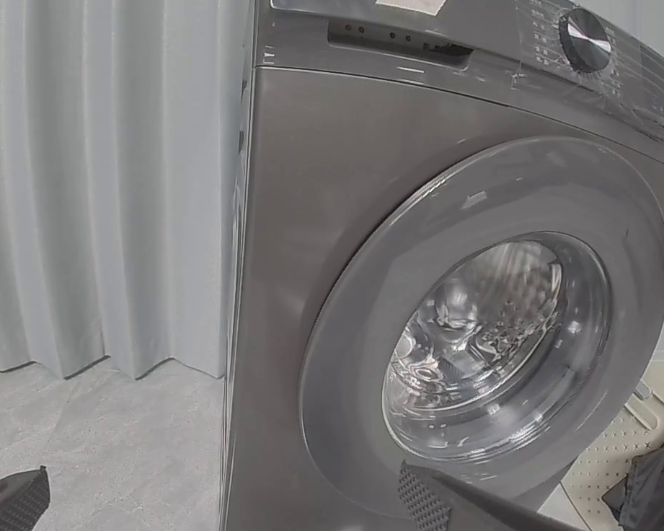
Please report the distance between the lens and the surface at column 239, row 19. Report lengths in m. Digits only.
0.661

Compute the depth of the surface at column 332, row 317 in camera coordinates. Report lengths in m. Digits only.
0.318

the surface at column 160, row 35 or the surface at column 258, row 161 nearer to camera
surface at column 258, row 161

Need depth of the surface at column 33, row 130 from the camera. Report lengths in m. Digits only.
0.591

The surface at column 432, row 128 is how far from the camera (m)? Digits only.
0.308

